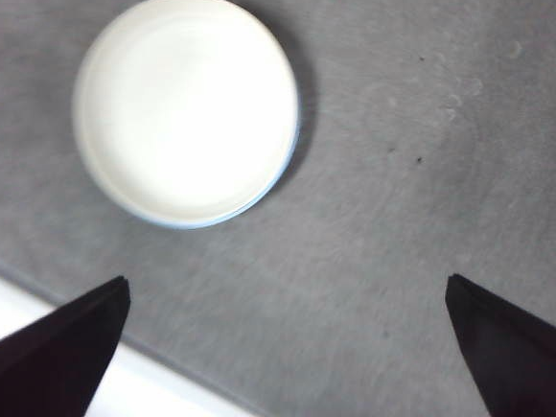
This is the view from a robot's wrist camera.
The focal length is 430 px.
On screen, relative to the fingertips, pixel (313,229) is higher.
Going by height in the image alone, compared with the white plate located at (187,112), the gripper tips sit lower.
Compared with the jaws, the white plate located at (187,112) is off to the left.
